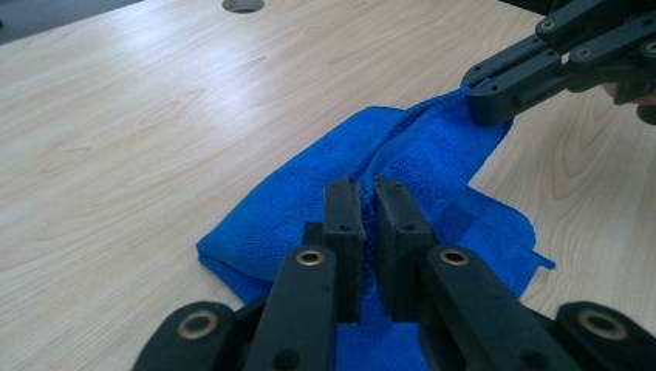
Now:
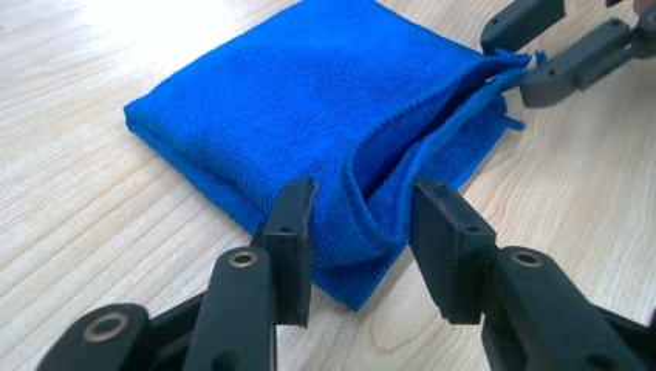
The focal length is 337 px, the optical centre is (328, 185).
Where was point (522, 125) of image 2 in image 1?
[553, 265]
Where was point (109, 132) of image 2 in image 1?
[180, 259]
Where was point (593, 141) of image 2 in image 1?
[619, 271]
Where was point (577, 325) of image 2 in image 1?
on the gripper
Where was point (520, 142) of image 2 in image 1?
[550, 273]
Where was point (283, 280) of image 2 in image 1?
on the gripper
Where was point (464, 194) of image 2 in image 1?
hidden
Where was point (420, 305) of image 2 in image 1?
out of view
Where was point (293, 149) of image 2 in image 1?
hidden
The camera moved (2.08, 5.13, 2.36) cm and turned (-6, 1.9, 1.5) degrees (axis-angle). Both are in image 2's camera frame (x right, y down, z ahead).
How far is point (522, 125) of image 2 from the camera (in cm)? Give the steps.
Same point in image 1: (553, 265)
Lens distortion: small
Without the rotation = (553, 265) rotated by (6, -1.9, -1.5) degrees = (535, 222)
Parallax in y = 222 - 125 = 97 px
Pixels from centre = 222 - 185 = 37 px
Depth = (focal length × move down - pixels from centre × move ahead) / parallax = (337 × 5.13 - 37 × 2.36) / 97 = (1728.81 - 87.32) / 97 = 1641.49 / 97 = 16.9 cm
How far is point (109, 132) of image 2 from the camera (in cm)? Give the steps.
Same point in image 1: (180, 259)
Lens distortion: small
Without the rotation = (180, 259) rotated by (6, -1.9, -1.5) degrees = (171, 227)
Parallax in y = 227 - 132 = 95 px
Pixels from centre = 227 - 185 = 42 px
Depth = (focal length × move down - pixels from centre × move ahead) / parallax = (337 × 5.13 - 42 × 2.36) / 95 = (1728.81 - 99.12) / 95 = 1629.69 / 95 = 17.2 cm
